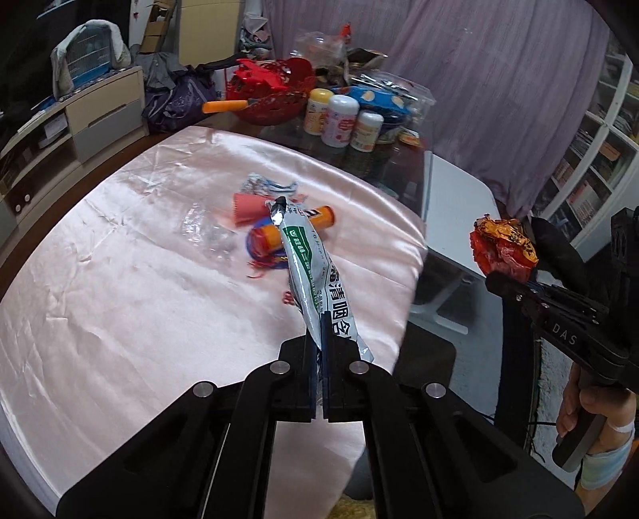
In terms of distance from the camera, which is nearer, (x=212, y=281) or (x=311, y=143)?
(x=212, y=281)

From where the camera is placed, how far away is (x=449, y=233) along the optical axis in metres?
0.577

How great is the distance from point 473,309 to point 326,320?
0.883 meters

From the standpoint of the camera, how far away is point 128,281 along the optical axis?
0.217 meters

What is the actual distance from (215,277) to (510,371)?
0.909 meters

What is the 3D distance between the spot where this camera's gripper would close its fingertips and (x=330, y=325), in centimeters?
2.4

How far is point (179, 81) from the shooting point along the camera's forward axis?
104.2cm

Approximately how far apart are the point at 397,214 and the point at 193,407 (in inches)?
13.63

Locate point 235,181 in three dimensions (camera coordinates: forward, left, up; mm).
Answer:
(343, 127, 114)

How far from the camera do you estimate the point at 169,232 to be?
0.268 meters

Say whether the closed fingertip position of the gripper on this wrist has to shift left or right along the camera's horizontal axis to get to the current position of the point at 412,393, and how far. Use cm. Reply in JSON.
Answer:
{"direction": "right", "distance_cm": 3.2}

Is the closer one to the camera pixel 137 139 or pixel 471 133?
pixel 137 139

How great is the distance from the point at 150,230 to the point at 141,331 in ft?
0.451

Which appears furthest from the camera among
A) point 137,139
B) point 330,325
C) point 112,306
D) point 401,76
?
point 401,76

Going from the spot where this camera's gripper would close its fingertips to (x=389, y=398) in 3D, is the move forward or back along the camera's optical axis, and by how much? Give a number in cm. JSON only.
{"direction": "back", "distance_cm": 6.7}

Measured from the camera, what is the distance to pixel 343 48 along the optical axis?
19.86 inches

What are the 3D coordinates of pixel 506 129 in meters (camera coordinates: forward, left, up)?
(1.108, -1.230, 0.848)

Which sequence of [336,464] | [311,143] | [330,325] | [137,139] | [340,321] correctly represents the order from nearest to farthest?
1. [330,325]
2. [340,321]
3. [336,464]
4. [311,143]
5. [137,139]

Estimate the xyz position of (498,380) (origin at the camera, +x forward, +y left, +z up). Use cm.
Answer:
(60.8, -62.2, -43.0)

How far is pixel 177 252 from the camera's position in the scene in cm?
25.3

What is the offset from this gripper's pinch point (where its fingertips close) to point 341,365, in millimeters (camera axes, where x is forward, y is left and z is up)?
(-46, -8, -5)

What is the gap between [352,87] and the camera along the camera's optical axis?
1.471 feet

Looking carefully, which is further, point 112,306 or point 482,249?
point 112,306

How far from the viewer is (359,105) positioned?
1.360ft

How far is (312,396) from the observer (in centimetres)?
7.0

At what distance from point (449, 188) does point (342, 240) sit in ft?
2.046

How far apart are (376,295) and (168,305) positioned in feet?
0.745
